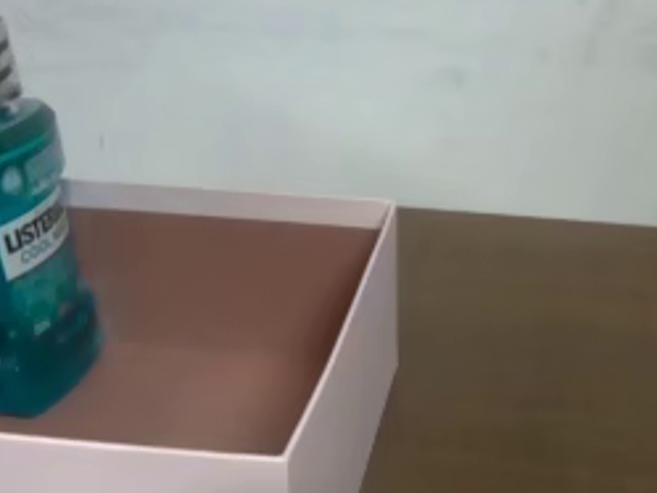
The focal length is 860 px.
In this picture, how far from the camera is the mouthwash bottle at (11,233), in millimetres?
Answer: 377mm
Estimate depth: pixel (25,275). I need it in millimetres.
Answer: 388mm
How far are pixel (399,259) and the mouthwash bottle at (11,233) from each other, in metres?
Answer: 0.255m
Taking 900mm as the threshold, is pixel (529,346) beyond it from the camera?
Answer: no
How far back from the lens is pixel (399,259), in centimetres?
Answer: 56.0cm
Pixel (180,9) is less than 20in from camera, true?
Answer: no
